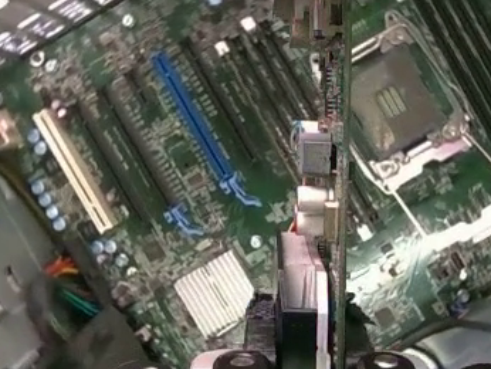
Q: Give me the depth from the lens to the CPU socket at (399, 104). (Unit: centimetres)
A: 35.2 centimetres.
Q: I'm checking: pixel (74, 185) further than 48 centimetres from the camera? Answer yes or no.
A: No.
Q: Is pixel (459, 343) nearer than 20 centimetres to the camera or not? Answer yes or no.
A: No.
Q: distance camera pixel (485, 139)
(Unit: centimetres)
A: 35.1 centimetres.
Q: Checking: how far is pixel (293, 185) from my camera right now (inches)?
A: 14.3 inches.
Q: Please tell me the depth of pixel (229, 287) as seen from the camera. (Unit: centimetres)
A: 36.7 centimetres.
